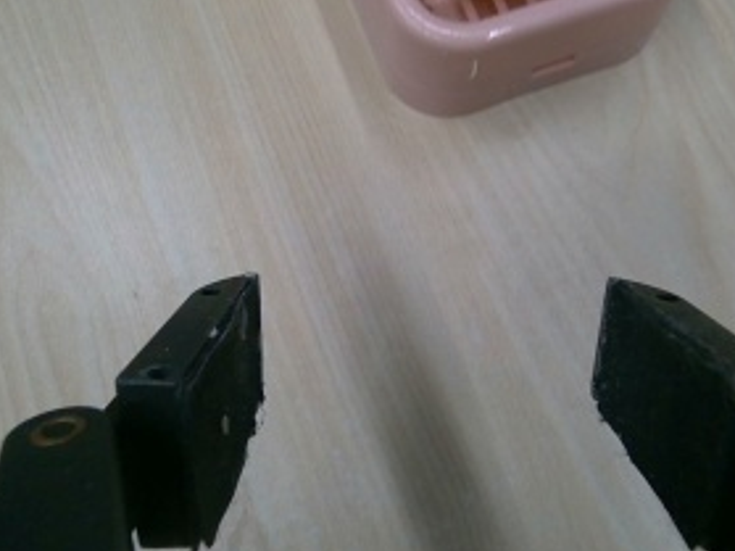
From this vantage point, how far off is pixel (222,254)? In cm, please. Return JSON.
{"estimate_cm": 16.5}

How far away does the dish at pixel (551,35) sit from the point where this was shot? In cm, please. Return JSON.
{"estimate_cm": 14.6}

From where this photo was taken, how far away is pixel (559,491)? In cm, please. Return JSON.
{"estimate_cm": 15.2}

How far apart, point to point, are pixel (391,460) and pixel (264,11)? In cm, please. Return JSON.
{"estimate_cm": 14.0}

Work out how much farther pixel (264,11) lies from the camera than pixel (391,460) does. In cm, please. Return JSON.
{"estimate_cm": 2.5}

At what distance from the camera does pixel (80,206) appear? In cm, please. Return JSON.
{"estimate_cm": 16.8}

